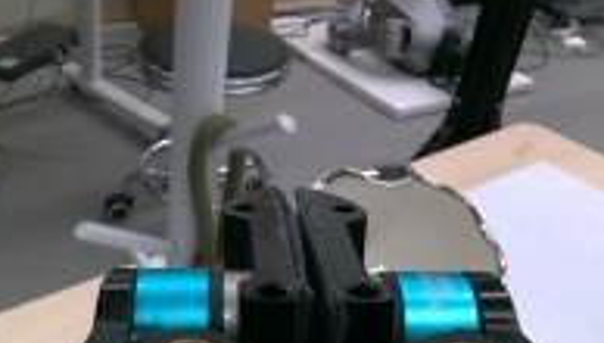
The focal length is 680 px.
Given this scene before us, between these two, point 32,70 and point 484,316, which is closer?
point 484,316

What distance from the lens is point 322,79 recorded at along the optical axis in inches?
96.41

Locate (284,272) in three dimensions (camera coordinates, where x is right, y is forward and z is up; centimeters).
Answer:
(-0.2, 8.6, -1.3)

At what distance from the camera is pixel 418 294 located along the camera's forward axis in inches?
3.40

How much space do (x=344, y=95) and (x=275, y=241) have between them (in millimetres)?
2281

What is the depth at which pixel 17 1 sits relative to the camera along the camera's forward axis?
5.840 feet

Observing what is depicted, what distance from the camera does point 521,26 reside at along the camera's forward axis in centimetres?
147.6

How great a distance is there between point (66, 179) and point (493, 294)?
5.663ft

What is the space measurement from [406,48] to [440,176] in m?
1.797

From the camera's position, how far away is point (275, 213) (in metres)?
0.109

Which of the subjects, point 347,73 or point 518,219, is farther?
point 347,73

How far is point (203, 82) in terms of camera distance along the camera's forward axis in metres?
0.253

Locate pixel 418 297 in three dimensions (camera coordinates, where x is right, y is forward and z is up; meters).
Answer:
(0.014, 0.086, -0.016)

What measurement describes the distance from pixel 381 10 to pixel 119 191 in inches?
51.41

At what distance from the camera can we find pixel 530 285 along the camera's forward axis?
542 millimetres

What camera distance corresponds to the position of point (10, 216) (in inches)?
60.04

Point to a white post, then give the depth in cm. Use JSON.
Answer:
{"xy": [200, 76], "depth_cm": 25.1}

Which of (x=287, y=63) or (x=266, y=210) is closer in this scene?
(x=266, y=210)
